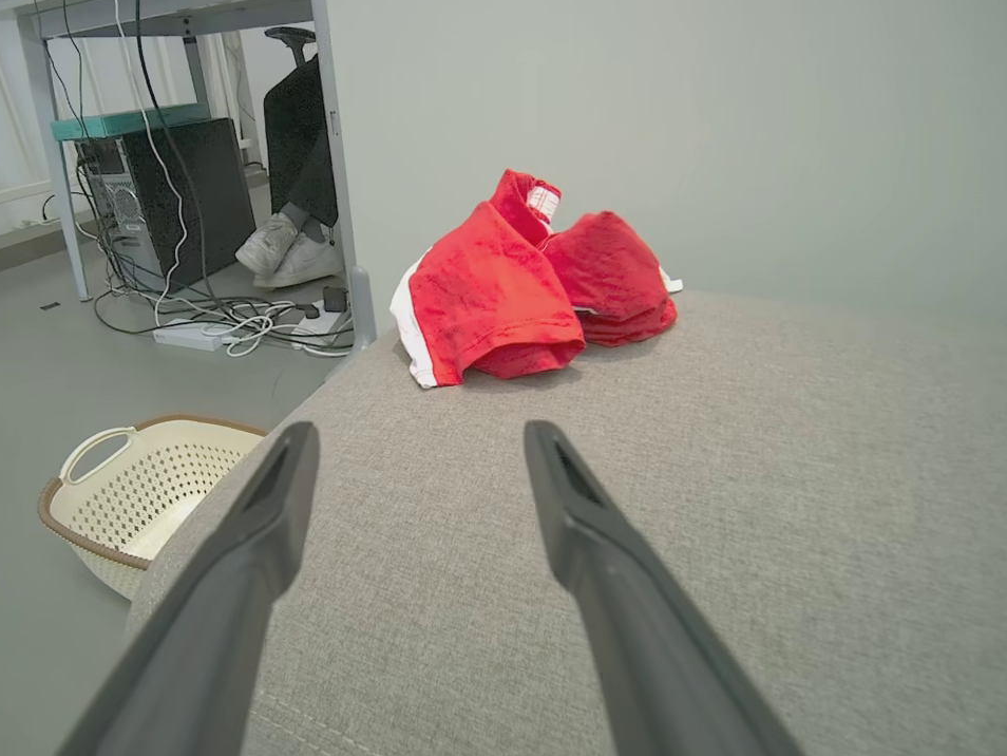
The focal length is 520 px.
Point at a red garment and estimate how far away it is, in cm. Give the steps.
Location: (600, 257)
Opposite edges: (570, 299), (654, 257)
Size in the image = √((654 − 570)² + (299 − 257)²) = 94 px
Real size ≈ 6.3 cm
Depth = focal length × real size ÷ size in the image = 520 × 6.3 ÷ 94 = 34.9 cm
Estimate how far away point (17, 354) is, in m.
1.314
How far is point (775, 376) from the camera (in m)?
0.330
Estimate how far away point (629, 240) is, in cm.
32.9
